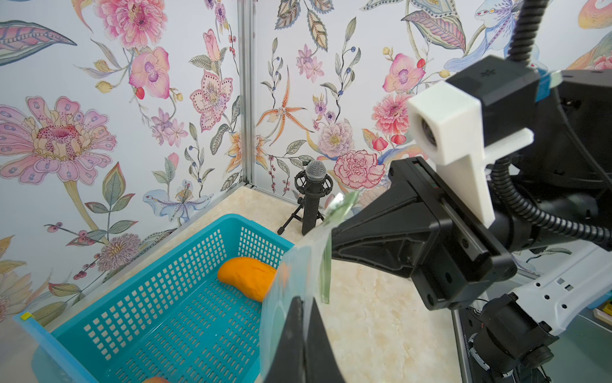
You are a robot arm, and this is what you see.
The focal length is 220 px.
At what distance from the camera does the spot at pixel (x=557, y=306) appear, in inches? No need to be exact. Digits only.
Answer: 13
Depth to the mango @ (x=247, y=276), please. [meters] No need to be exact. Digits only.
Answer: 0.45
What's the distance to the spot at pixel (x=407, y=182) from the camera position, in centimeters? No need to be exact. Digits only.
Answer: 17
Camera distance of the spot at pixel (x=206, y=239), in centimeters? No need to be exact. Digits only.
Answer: 48
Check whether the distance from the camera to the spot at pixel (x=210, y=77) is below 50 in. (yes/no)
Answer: yes
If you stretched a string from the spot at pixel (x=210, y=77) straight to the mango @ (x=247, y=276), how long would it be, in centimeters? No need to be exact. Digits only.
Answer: 50
